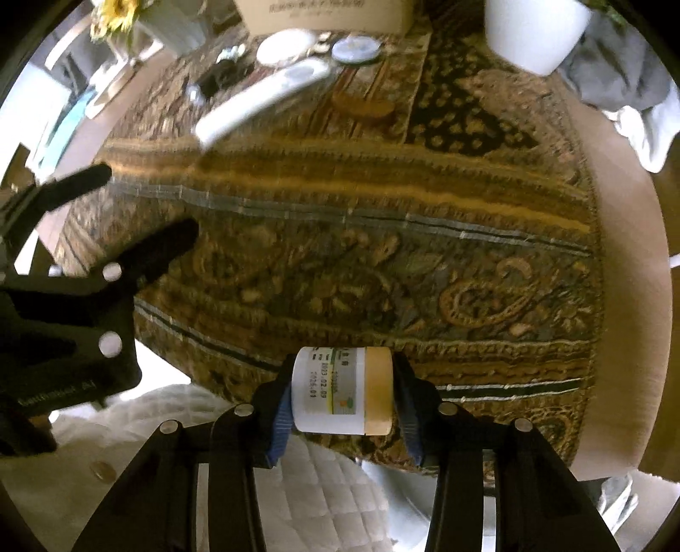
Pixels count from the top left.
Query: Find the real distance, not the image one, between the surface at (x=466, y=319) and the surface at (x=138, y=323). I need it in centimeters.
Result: 24.1 centimeters.
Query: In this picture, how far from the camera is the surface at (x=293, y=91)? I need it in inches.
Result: 7.3 inches.
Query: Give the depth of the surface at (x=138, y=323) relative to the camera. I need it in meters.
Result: 0.164 meters.
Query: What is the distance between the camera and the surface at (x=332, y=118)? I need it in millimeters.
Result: 178 millimeters.
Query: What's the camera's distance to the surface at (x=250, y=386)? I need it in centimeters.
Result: 14.7 centimeters.
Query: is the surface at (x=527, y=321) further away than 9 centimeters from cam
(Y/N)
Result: Y.
